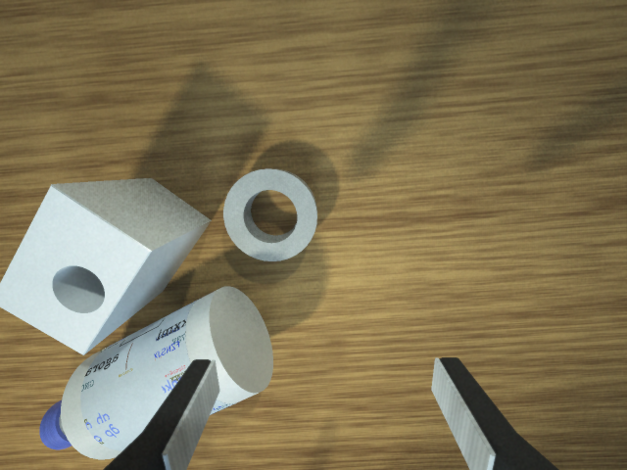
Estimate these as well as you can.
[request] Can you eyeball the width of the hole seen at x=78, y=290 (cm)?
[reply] 2.3
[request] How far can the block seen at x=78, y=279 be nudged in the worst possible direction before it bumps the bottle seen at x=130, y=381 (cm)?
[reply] 1.1
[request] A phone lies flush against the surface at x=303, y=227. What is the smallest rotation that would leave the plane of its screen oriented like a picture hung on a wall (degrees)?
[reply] 90
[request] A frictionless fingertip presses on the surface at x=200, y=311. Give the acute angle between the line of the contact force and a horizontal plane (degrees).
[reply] 22
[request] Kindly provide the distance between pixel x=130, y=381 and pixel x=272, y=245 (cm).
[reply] 10.2
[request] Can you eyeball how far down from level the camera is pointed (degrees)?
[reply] 76
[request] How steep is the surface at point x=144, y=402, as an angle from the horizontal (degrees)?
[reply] 10
